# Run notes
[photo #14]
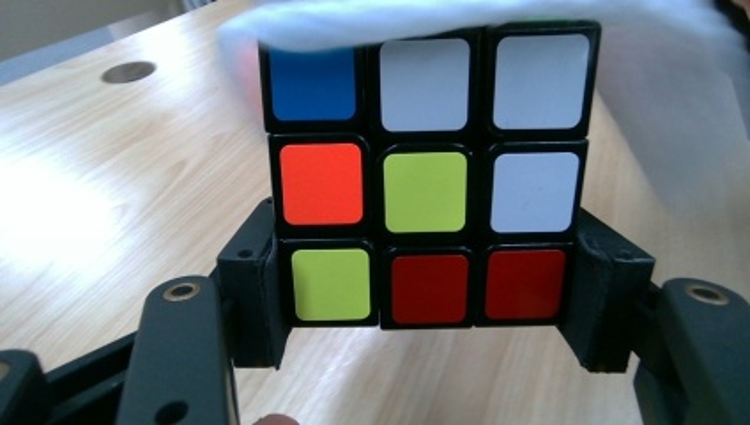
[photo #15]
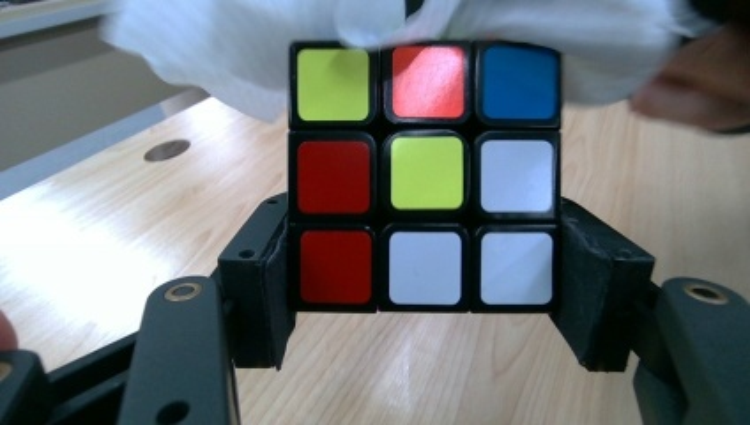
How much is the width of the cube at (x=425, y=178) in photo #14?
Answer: Roughly 0.016 meters.
